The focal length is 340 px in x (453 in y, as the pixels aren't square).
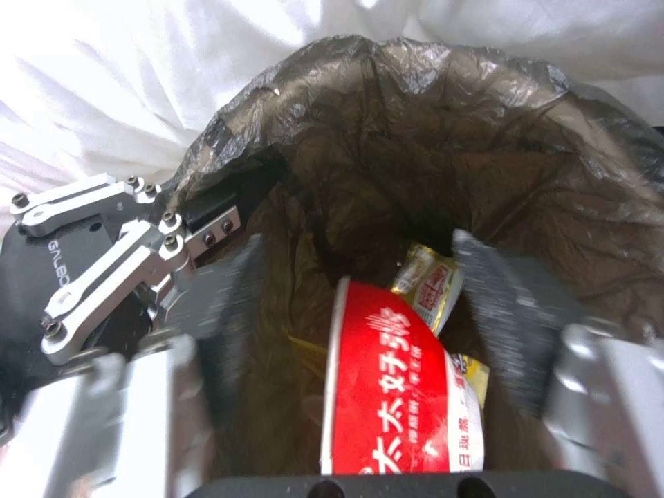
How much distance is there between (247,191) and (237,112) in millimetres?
28

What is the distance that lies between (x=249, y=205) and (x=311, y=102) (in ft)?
0.154

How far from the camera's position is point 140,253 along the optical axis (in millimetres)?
132

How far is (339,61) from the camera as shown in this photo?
138 mm

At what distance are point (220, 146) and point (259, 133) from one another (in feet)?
0.054

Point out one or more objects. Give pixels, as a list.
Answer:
- red-and-white cup [394, 394]

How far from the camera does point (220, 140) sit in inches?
5.54

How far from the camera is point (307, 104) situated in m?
0.143

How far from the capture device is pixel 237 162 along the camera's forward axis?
0.479 feet

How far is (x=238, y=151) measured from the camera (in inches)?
5.58

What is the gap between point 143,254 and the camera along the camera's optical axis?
0.433 ft

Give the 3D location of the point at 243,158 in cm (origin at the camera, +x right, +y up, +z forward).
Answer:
(-3.9, 2.9, 14.6)

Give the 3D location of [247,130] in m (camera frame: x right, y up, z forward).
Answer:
(-0.036, 0.037, 0.140)

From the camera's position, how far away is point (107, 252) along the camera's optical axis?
0.131 meters
